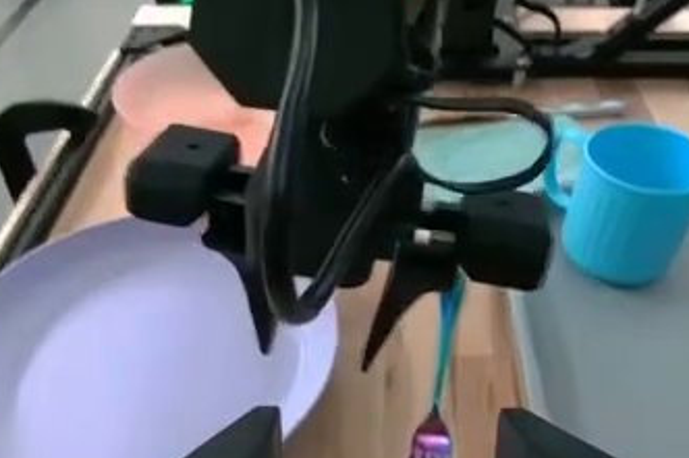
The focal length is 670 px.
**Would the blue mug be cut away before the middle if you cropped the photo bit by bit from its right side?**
yes

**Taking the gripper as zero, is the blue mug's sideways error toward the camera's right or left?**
right

